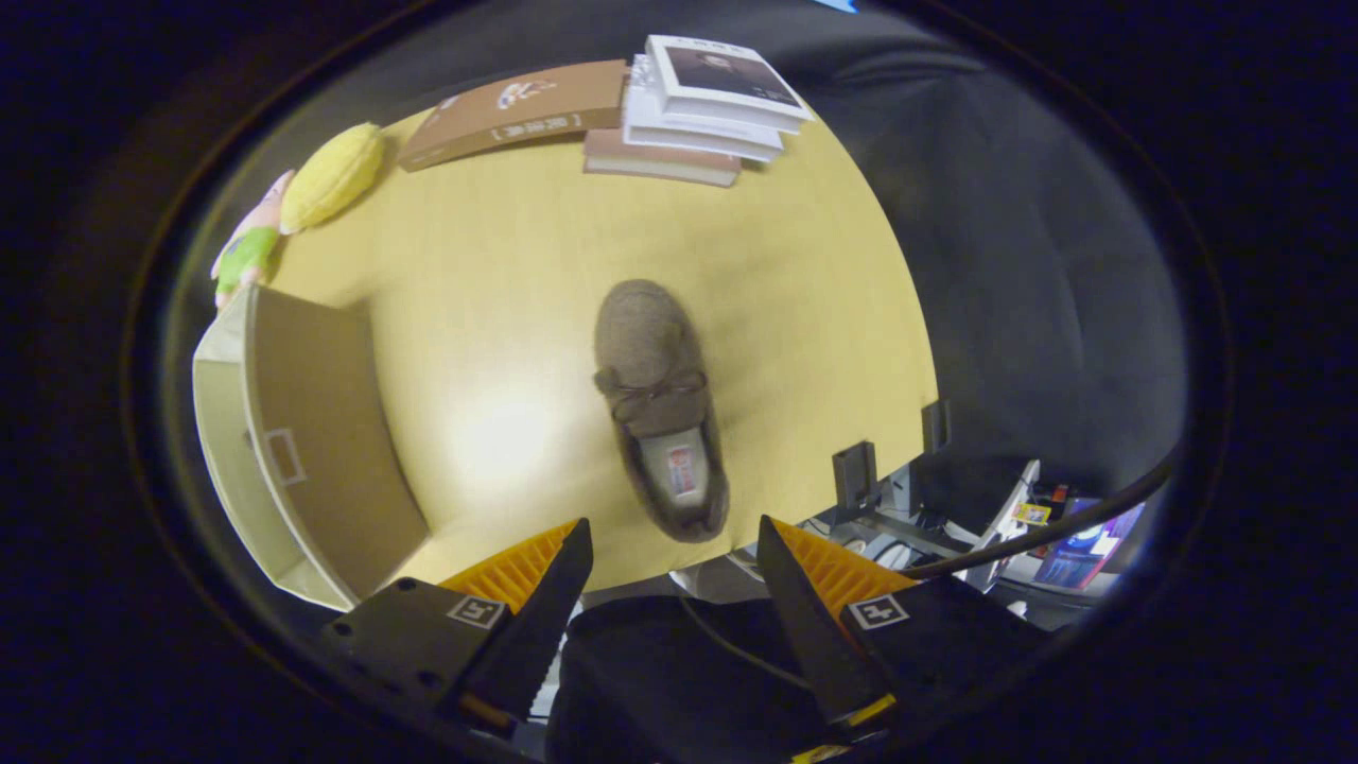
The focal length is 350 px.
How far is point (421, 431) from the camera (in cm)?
25.9
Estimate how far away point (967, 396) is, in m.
0.796
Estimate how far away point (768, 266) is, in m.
0.343
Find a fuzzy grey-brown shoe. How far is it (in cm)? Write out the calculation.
Location: (648, 357)
Opposite edges: (615, 423), (710, 400)
Apparent span = √((710 - 615)² + (423 - 400)²) = 98 px
Physical span ≈ 7.1 cm
Distance = focal length · physical span / apparent span = 350 · 7.1 / 98 = 25.4 cm
